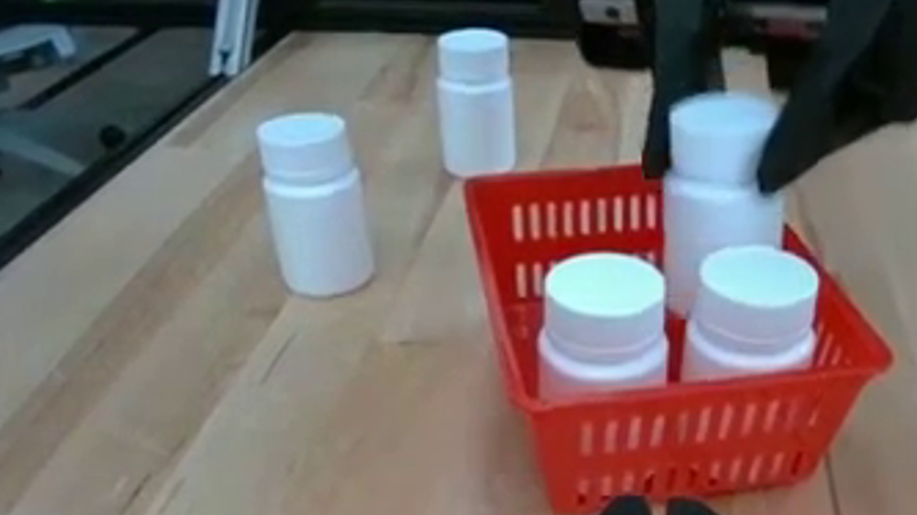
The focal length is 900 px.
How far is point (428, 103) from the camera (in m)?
0.590
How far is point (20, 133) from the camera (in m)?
2.491
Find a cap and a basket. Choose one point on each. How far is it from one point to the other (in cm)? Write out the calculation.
Cap: at (722, 155), depth ≈ 28.0 cm
Basket: at (665, 411), depth ≈ 25.6 cm
Gap across the image ≈ 8.2 cm
Depth gap = 28.0 - 25.6 = 2.4 cm
Distance = √(gap across the image² + depth gap²) = √(8.2² + 2.4²) = 8.5 cm
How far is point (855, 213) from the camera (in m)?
0.466
